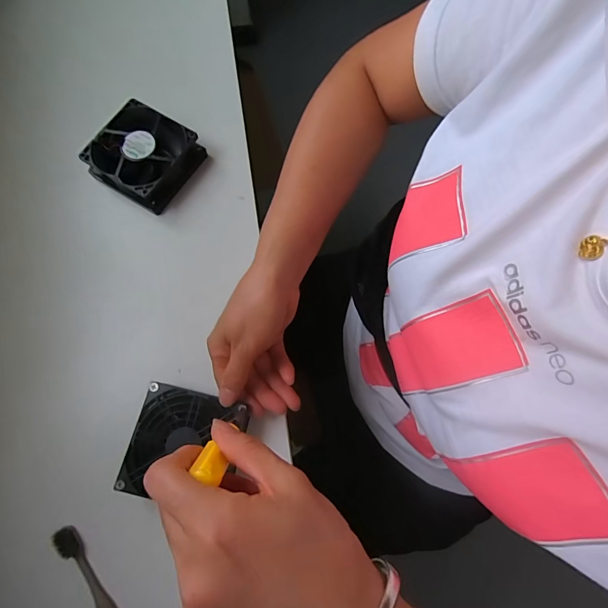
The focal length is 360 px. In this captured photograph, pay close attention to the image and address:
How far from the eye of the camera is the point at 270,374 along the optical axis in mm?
342

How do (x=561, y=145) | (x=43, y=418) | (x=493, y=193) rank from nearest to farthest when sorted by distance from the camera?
(x=561, y=145)
(x=493, y=193)
(x=43, y=418)

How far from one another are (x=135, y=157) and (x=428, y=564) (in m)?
0.64

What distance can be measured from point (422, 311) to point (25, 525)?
0.40 meters

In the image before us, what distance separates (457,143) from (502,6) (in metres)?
0.08

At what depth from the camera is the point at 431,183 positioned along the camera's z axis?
0.862 feet

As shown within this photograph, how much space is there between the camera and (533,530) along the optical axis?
21.7 cm

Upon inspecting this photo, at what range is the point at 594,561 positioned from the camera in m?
0.19

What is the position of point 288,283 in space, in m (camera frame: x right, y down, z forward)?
(-0.013, -0.018, 0.313)

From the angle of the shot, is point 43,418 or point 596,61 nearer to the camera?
point 596,61

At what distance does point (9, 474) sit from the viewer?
348 millimetres

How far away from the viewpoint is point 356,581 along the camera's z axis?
169 millimetres

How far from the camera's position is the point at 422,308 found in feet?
0.87

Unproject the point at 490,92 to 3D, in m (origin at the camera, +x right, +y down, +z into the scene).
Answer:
(0.116, -0.131, 0.226)

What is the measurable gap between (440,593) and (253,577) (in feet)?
1.47

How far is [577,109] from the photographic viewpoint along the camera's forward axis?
0.19 metres

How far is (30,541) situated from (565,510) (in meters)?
0.42

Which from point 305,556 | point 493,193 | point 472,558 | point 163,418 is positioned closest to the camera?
point 305,556

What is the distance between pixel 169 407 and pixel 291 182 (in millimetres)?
225

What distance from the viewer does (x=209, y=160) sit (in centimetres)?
42.7

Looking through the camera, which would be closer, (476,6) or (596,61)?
(596,61)

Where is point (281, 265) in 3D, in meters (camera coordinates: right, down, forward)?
(-0.019, -0.031, 0.299)

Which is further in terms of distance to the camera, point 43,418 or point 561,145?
point 43,418
